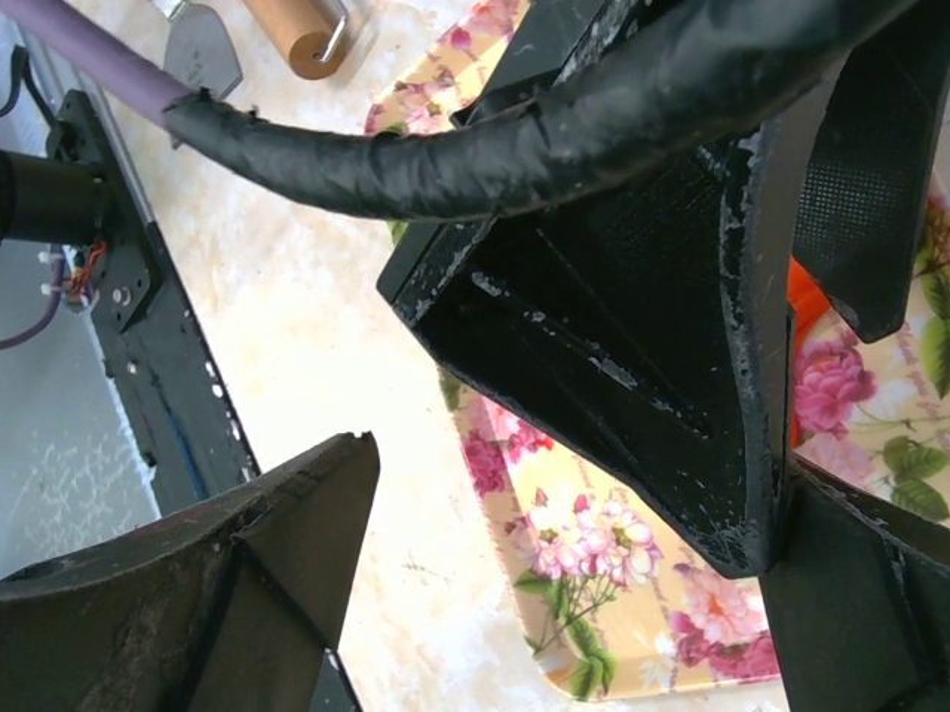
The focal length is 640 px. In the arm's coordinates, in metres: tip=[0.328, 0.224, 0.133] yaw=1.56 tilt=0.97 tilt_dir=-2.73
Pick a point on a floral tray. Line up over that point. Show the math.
Floral tray: pixel (922, 411)
Where the gripper would land: (709, 410)
Offset right in the image: about 0.073 m
Offset up in the image: about 0.003 m
Image right, in the arm's axes = (cos(yaw), sin(yaw)) = (cos(1.56), sin(1.56)) = (0.011, 1.000)
Image up, in the arm's axes = (-sin(yaw), cos(yaw)) = (-1.000, 0.011)
Move = offset right * image right + offset up * image up = 0.073 * (0.011, 1.000) + 0.003 * (-1.000, 0.011) = (-0.002, 0.073) m
Goal = tip + move = (0.328, 0.224) + (-0.002, 0.073) = (0.326, 0.297) m
Length of the move = sqrt((-0.002)^2 + 0.073^2) = 0.073 m
Lined up before moving (within 0.02 m)? 0.073 >= 0.02, so no
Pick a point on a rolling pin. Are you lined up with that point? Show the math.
Rolling pin: pixel (302, 43)
Where the gripper would land: (709, 410)
Offset right in the image: about -0.209 m
Offset up in the image: about 0.181 m
Image right, in the arm's axes = (cos(yaw), sin(yaw)) = (cos(1.56), sin(1.56)) = (0.011, 1.000)
Image up, in the arm's axes = (-sin(yaw), cos(yaw)) = (-1.000, 0.011)
Move = offset right * image right + offset up * image up = -0.209 * (0.011, 1.000) + 0.181 * (-1.000, 0.011) = (-0.183, -0.207) m
Goal = tip + move = (0.328, 0.224) + (-0.183, -0.207) = (0.145, 0.017) m
Length of the move = sqrt((-0.183)^2 + (-0.207)^2) = 0.276 m
Lined up (within 0.02 m)? 0.276 >= 0.02, so no
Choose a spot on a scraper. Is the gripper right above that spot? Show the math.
Scraper: pixel (202, 63)
Where the gripper would land: (709, 410)
Offset right in the image: about -0.348 m
Offset up in the image: about 0.214 m
Image right, in the arm's axes = (cos(yaw), sin(yaw)) = (cos(1.56), sin(1.56)) = (0.011, 1.000)
Image up, in the arm's axes = (-sin(yaw), cos(yaw)) = (-1.000, 0.011)
Move = offset right * image right + offset up * image up = -0.348 * (0.011, 1.000) + 0.214 * (-1.000, 0.011) = (-0.218, -0.346) m
Goal = tip + move = (0.328, 0.224) + (-0.218, -0.346) = (0.110, -0.122) m
Length of the move = sqrt((-0.218)^2 + (-0.346)^2) = 0.409 m
Lined up (within 0.02 m)? 0.409 >= 0.02, so no
